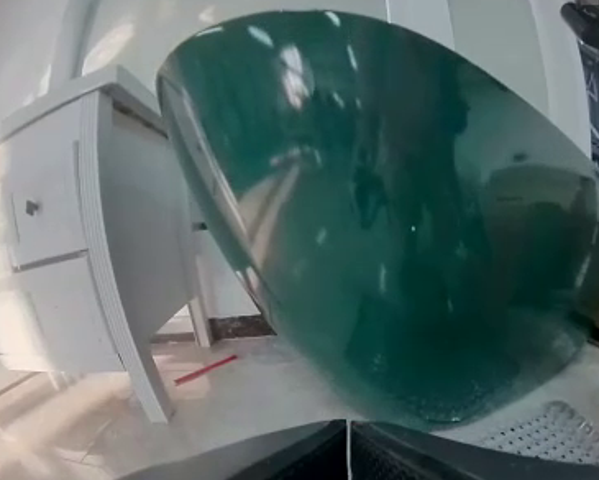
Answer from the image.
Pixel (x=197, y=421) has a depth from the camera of 52.4 cm.
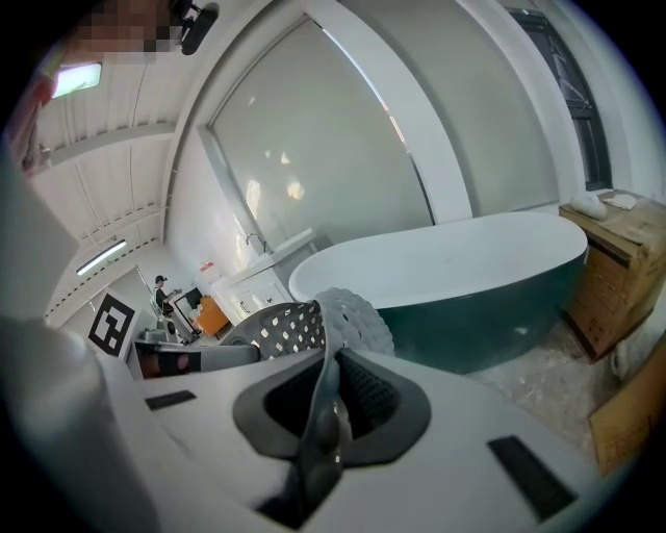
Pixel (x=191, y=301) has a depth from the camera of 355.7 cm.
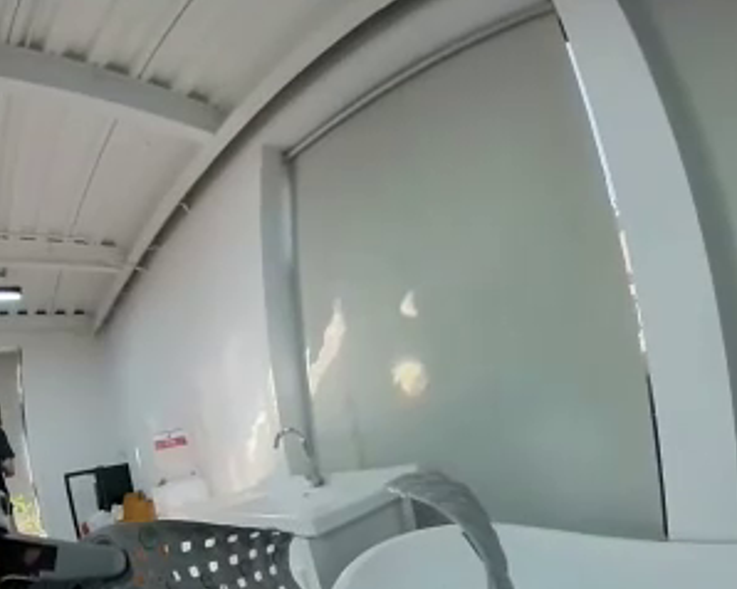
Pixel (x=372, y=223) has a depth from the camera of 178.3 cm.
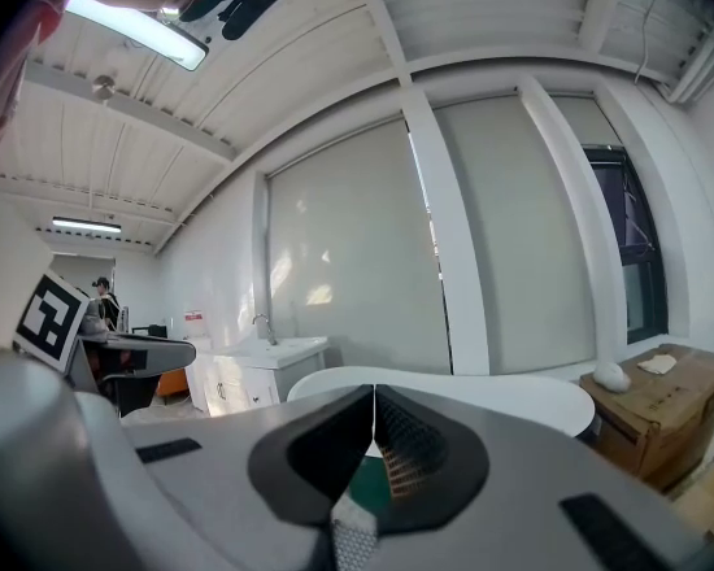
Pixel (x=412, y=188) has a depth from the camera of 131.4 cm.
